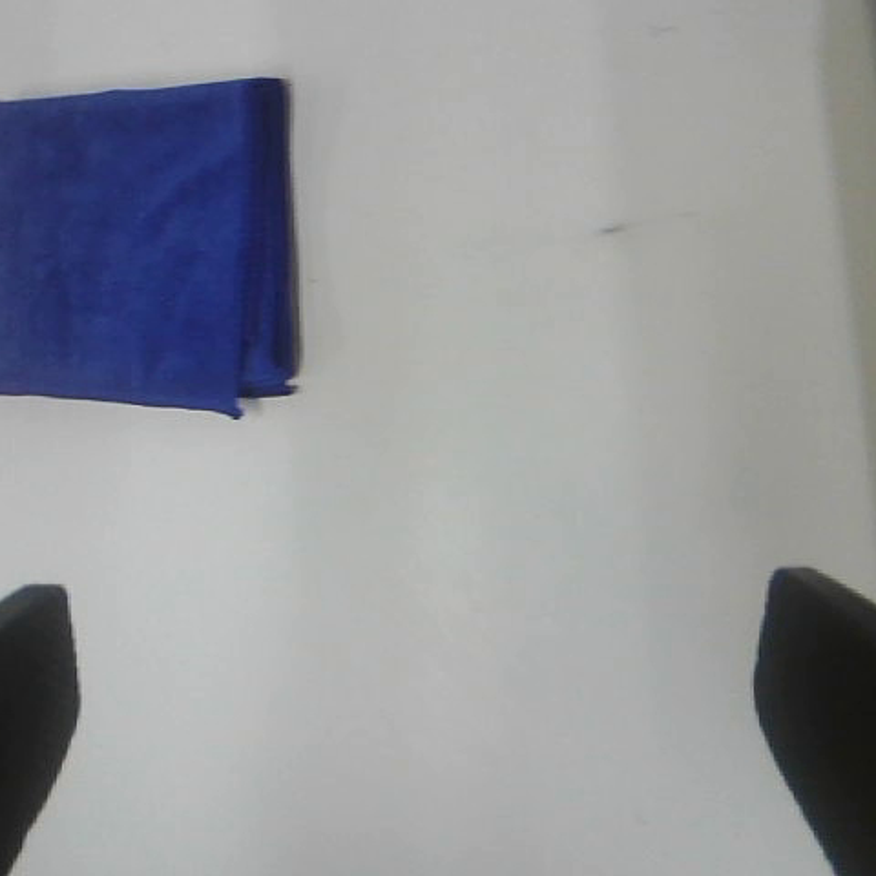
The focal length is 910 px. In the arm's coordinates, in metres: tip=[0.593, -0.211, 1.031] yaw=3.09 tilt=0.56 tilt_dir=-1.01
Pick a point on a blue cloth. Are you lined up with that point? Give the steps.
Blue cloth: at (135, 208)
Spot straight below the gripper: (616, 536)
Gap right in the picture ≈ -0.229 m
Gap up in the picture ≈ 0.155 m
Picture right, in the arm's axes = (cos(yaw), sin(yaw)) = (cos(3.09), sin(3.09)) = (-0.999, 0.052)
Picture up, in the arm's axes = (-sin(yaw), cos(yaw)) = (-0.052, -0.999)
Move = gap right × picture right + gap up × picture up = -0.229 × (-0.999, 0.052) + 0.155 × (-0.052, -0.999) = (0.221, -0.167) m
New position = tip + move = (0.593, -0.211) + (0.221, -0.167) = (0.814, -0.378) m
Length of the move = √(0.221² + (-0.167)²) = 0.277 m
Lined up (within 0.02 m)? 0.277 ≥ 0.02, so no
